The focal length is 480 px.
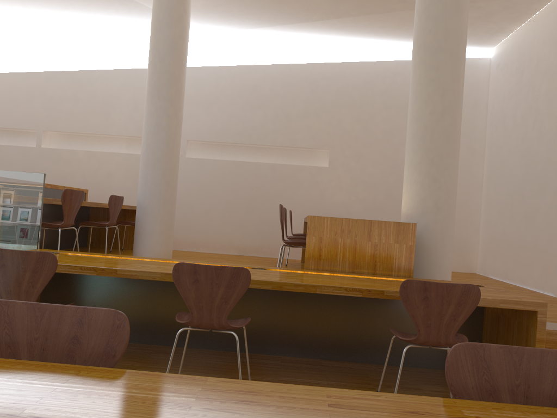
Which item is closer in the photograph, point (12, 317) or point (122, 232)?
point (12, 317)

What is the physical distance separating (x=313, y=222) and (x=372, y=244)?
436mm

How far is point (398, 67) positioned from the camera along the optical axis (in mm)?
7042

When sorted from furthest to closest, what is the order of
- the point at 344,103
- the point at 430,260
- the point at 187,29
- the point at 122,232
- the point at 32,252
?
the point at 344,103 → the point at 122,232 → the point at 187,29 → the point at 430,260 → the point at 32,252

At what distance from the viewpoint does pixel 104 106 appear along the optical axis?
7.23 meters

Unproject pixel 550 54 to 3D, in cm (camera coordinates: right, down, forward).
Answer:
(296, -168, 525)

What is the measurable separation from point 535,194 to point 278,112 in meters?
3.58

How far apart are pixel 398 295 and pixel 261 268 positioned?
101cm

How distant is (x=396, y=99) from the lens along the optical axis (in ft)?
23.1

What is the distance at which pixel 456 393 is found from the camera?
3.48 ft

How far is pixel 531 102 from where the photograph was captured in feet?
18.4

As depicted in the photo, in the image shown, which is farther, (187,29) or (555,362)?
(187,29)

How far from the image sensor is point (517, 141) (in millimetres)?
5911

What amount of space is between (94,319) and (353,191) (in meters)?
6.09

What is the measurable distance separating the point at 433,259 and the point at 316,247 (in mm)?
1026

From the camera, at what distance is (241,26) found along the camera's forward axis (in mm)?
6791

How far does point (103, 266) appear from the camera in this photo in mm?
2686

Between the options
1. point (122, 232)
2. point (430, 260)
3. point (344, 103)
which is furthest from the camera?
point (344, 103)

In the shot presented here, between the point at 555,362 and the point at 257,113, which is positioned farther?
the point at 257,113

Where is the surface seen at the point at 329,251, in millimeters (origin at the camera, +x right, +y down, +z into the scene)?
(357, 300, 3390)

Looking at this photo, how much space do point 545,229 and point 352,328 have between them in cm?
297

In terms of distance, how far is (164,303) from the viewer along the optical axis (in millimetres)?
3377

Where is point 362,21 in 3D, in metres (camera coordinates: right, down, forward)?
(1.09, -2.43, 6.26)
